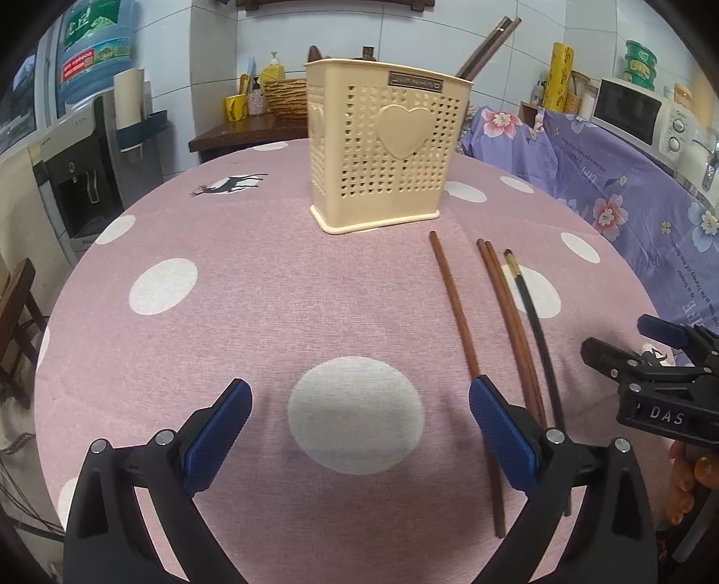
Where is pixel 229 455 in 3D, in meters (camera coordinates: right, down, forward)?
(-0.064, 0.076, 0.109)

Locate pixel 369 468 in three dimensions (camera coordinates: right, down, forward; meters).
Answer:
(0.004, 0.079, 0.112)

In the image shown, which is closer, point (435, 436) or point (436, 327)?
point (435, 436)

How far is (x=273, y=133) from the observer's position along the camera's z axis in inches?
24.25

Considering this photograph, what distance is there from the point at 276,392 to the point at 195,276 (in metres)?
0.127

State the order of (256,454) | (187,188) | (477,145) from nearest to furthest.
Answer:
(256,454) < (187,188) < (477,145)

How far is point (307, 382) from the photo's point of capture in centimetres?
14.3

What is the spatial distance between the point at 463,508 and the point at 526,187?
526 millimetres

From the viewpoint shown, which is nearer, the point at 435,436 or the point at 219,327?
the point at 435,436

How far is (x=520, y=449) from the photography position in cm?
6.3

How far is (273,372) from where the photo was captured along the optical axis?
0.476 ft

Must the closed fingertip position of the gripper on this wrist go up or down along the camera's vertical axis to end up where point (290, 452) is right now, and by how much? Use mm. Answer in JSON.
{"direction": "down", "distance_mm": 38}

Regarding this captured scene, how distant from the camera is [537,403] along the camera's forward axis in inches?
5.26

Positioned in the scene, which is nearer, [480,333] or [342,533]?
[342,533]

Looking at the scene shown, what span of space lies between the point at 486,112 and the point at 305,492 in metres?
0.945

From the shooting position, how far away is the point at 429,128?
0.197m

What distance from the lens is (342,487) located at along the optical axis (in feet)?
0.344

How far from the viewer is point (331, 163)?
0.195 m

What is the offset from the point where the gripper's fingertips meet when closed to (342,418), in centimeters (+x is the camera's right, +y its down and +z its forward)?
(-0.9, 2.4, -0.1)

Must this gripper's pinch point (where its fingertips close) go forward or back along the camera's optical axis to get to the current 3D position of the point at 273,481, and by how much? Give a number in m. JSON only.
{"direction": "back", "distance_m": 0.028}

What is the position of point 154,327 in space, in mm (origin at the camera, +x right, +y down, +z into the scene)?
(-147, 19, 156)

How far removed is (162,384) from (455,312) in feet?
0.648

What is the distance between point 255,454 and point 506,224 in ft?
1.099

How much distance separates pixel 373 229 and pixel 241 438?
20.6 cm

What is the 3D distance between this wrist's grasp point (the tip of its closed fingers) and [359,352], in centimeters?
2.8

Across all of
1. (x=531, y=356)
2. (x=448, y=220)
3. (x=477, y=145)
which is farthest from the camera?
(x=477, y=145)

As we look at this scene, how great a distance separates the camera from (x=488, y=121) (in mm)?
626
